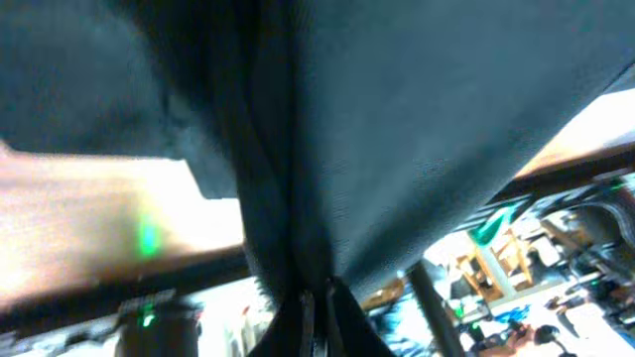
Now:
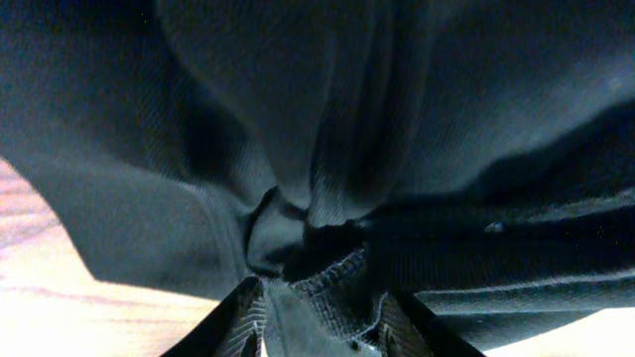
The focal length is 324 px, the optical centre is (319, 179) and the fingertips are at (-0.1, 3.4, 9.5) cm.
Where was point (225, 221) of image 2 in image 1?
[144, 81]
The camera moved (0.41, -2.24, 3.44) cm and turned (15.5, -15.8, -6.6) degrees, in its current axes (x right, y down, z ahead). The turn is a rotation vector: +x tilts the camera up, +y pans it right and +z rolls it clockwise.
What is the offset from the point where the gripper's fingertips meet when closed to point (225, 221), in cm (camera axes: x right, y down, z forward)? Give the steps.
Same point in image 1: (144, 81)
Lens distortion: small
Corrected for the turn = (144, 81) rotated by (-15.5, 15.8, 6.6) degrees = (258, 165)
Shift in y = 165 - 221 = -56 px
Pixels from centre = 165 - 179 = -14 px
Depth = (focal length * move down - pixels from centre * move ahead) / shift = (324 * (-2.24) - (-14) * 3.44) / (-56) = (-725.76 - (-48.16)) / (-56) = -677.6 / (-56) = 12.1 cm
Right of the camera = (x - centre x) * depth / focal length = (225 - 319) * 12.1 / 324 = -3.5 cm
Down from the camera = (y - centre y) * depth / focal length = (221 - 179) * 12.1 / 324 = 1.6 cm
Offset = (right, down, depth) - fingertips = (-3.5, 1.6, 12.1) - (-0.1, 3.4, 9.5) = (-3.4, -1.8, 2.6) cm
Would closing now pinch that exact spot? no
